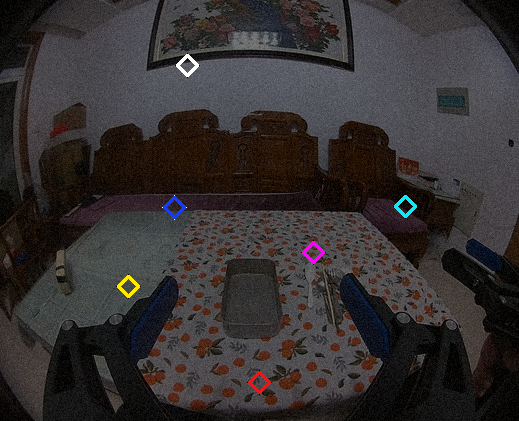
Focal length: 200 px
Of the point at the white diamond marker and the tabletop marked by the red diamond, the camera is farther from the point at the white diamond marker.
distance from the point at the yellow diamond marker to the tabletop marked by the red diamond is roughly 0.43 metres
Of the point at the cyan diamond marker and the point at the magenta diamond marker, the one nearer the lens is the point at the magenta diamond marker.
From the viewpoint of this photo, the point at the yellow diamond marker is 0.44 metres away.
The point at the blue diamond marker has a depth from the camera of 1.24 metres.
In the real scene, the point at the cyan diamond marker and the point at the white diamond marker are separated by 2.19 metres, point to point.
